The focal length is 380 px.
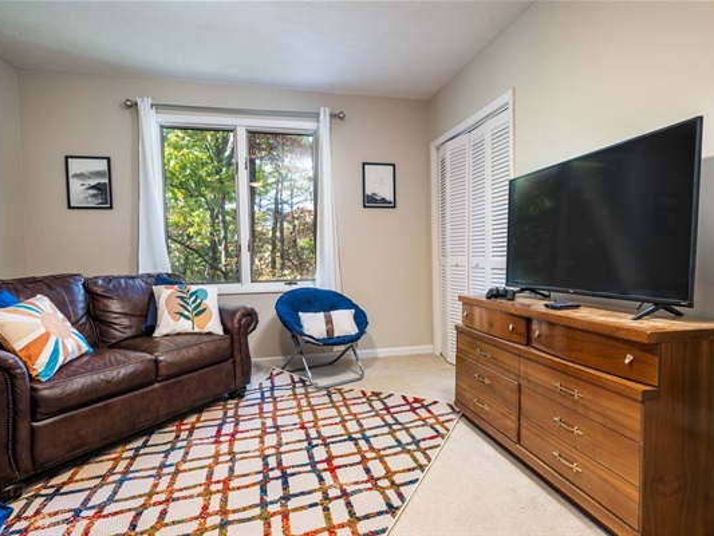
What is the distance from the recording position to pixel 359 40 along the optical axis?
9.20 feet

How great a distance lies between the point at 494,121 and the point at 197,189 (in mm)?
2639

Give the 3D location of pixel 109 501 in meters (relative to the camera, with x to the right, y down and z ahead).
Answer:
(-1.05, 0.99, 1.64)

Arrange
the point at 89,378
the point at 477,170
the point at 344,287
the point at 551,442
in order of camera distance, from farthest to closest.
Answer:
the point at 344,287 → the point at 477,170 → the point at 89,378 → the point at 551,442

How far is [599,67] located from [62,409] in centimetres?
310

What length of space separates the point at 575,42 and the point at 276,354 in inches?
129

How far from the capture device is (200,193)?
359 centimetres

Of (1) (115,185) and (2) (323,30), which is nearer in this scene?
(2) (323,30)

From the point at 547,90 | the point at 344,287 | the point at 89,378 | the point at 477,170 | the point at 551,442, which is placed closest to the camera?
the point at 551,442

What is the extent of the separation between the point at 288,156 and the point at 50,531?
3140mm

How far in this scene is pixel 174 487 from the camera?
174 cm

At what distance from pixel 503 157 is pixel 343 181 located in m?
1.57

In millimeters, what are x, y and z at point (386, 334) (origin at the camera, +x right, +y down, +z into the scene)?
(303, 678, 3934)

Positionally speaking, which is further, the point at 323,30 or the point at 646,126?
the point at 323,30

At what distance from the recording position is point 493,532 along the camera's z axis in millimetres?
1416

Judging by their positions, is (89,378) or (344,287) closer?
(89,378)

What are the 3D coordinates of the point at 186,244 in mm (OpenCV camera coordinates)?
(-1574, -218, 3580)

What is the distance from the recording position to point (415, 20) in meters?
2.56

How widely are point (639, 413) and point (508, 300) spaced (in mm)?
940

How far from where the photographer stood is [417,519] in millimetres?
1492

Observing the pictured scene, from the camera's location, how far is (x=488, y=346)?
209cm

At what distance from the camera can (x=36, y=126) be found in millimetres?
3240

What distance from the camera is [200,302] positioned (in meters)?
2.78
